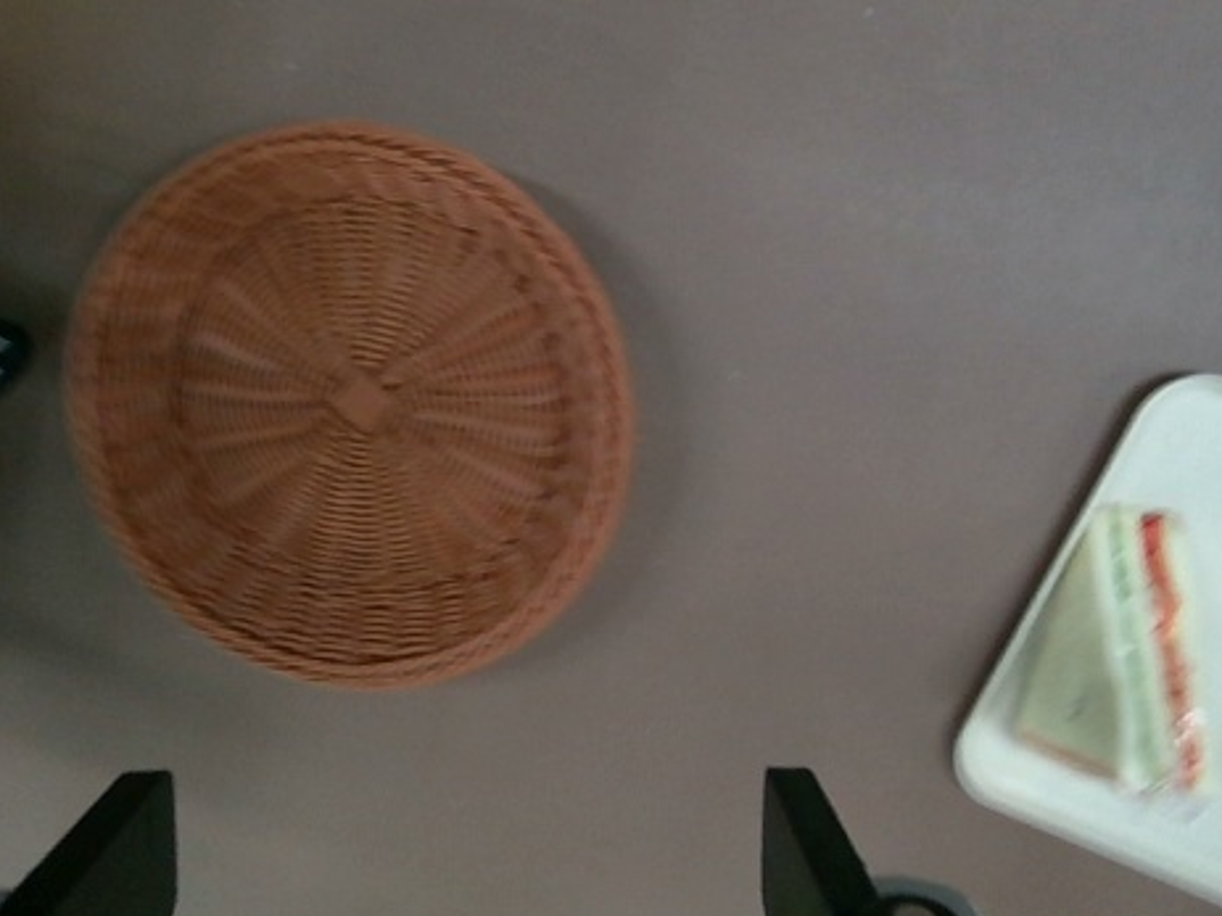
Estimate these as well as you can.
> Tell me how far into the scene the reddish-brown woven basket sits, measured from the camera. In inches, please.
~21.8 in
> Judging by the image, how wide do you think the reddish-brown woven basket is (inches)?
~11.5 in
